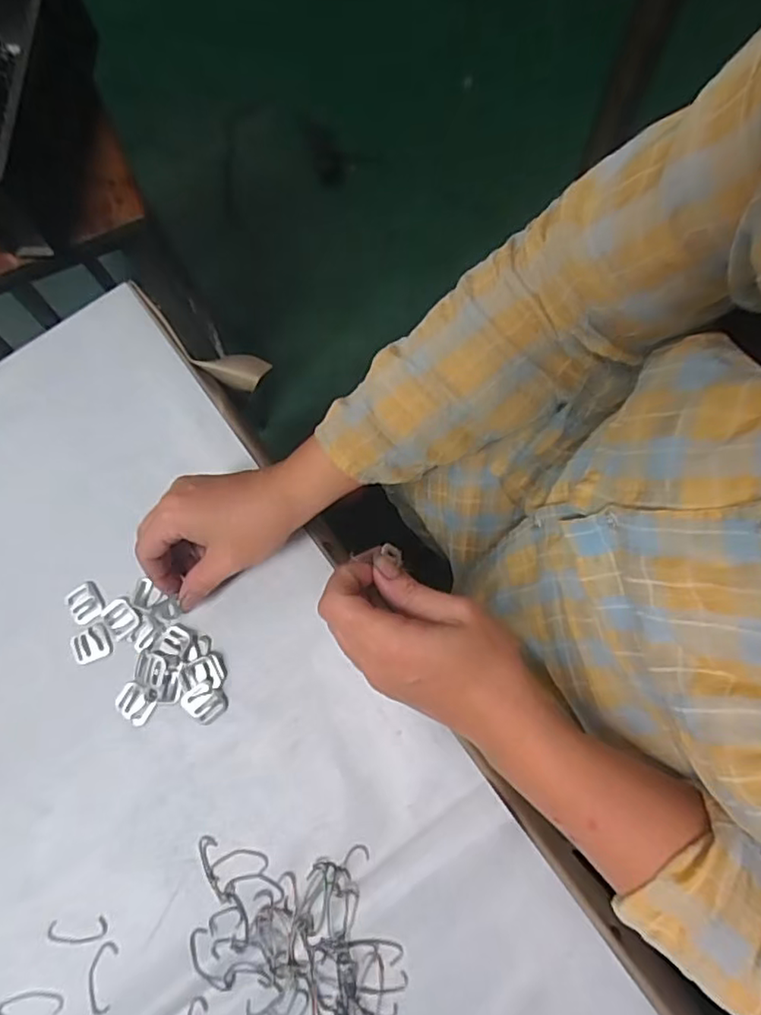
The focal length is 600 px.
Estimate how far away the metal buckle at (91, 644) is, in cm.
42.5
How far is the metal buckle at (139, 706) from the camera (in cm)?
41.4
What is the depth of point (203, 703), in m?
0.408
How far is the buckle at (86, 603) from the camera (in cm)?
43.2
